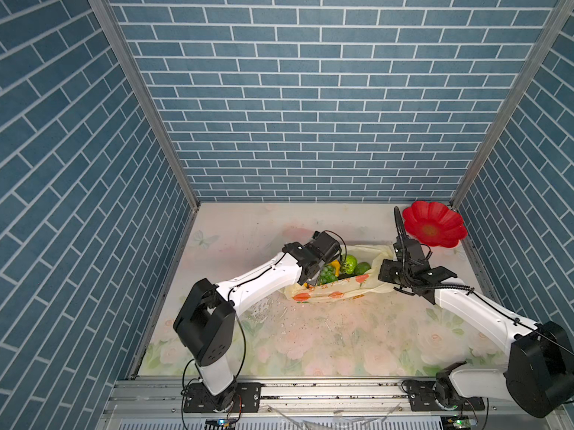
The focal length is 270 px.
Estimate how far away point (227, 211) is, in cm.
121.6
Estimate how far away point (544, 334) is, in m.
0.460
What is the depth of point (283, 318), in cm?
90.1
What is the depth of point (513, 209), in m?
0.914
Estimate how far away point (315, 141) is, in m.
1.030
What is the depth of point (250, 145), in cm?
104.5
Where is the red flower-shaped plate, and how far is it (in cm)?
(436, 224), 116.9 cm
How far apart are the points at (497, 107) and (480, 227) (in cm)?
44.6
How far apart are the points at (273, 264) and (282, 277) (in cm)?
3.3
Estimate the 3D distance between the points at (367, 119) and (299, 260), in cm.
62.5
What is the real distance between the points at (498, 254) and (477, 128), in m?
0.466
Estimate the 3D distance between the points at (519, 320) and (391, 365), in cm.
44.6
